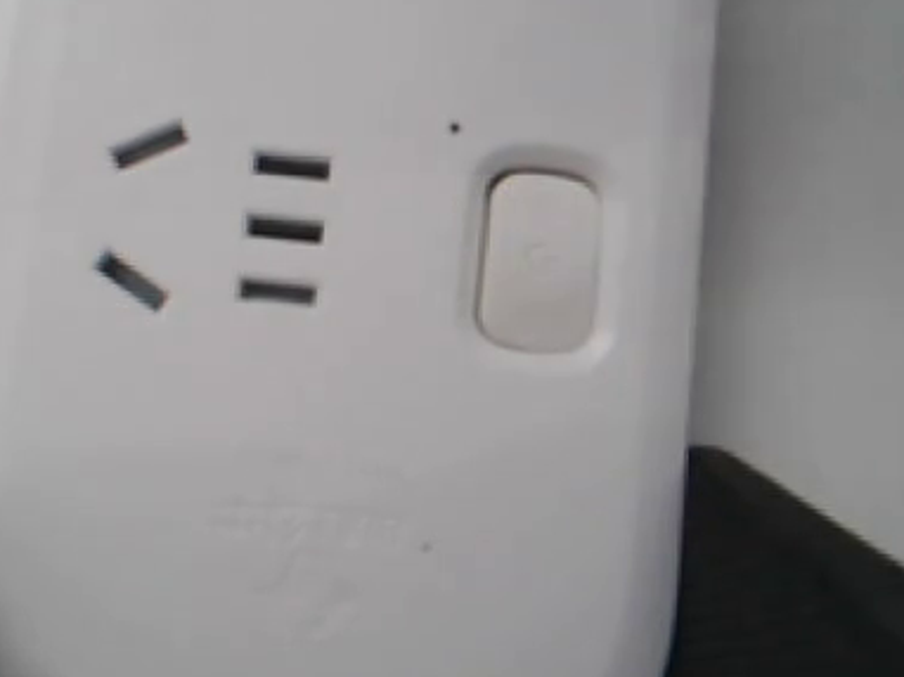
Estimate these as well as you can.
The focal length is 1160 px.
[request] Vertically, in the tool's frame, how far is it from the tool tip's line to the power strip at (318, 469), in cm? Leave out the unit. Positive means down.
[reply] -1.7
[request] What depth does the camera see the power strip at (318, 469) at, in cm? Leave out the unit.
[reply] 10.7
